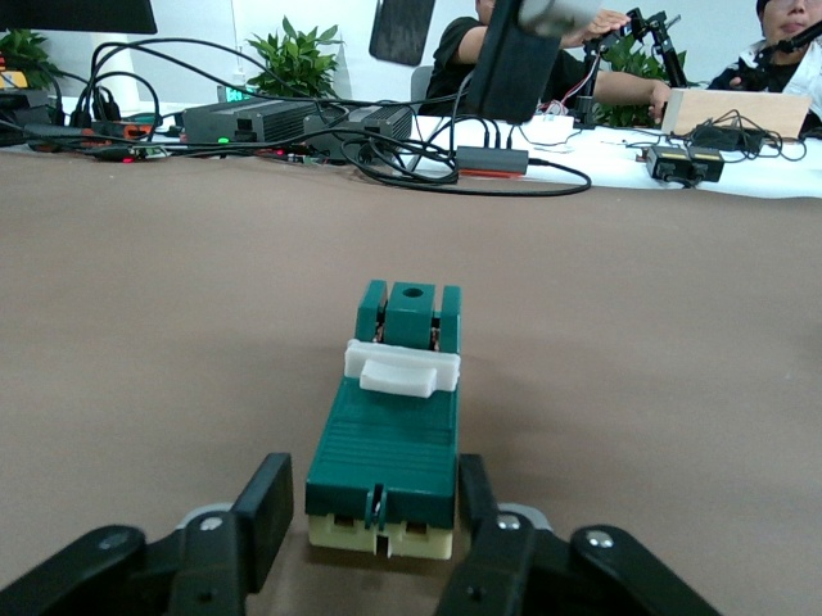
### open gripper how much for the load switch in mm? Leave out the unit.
43

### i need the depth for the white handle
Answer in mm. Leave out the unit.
163

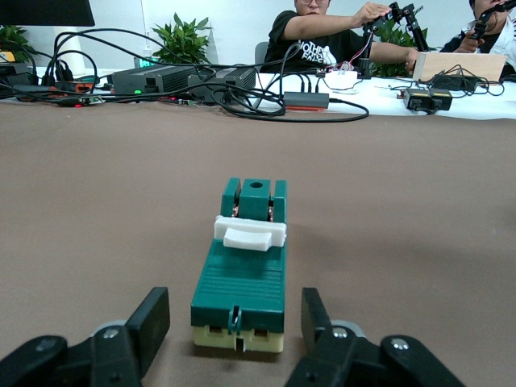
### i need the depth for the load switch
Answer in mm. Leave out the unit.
161

